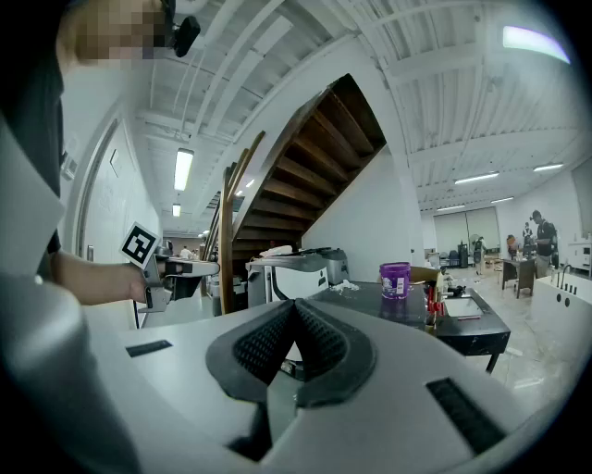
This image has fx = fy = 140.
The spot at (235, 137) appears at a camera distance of 52 in.
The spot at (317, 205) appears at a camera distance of 81 in.
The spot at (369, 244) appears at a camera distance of 69 in.
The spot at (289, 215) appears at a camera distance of 76 in.
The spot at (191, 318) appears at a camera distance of 72 in.
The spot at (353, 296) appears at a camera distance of 28 in.
